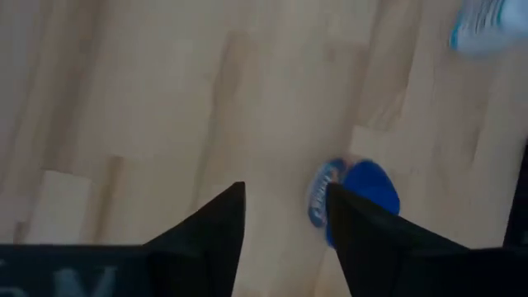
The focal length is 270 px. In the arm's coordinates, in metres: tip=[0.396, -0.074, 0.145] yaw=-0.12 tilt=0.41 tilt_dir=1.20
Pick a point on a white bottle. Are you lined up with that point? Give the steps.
White bottle: pixel (492, 20)
Going straight down, the gripper lands at: (260, 178)
Offset right in the image ~ 0.196 m
Offset up in the image ~ 0.138 m
Image right, in the arm's axes = (cos(yaw), sin(yaw)) = (cos(-0.12), sin(-0.12)) = (0.993, -0.120)
Image up, in the arm's axes = (-sin(yaw), cos(yaw)) = (0.120, 0.993)
Move = offset right * image right + offset up * image up = 0.196 * (0.993, -0.120) + 0.138 * (0.120, 0.993) = (0.211, 0.114) m
Goal = tip + move = (0.396, -0.074) + (0.211, 0.114) = (0.607, 0.040) m
Distance to move = sqrt(0.211**2 + 0.114**2) = 0.240 m
Lined up (within 0.02 m)? 0.240 >= 0.02, so no
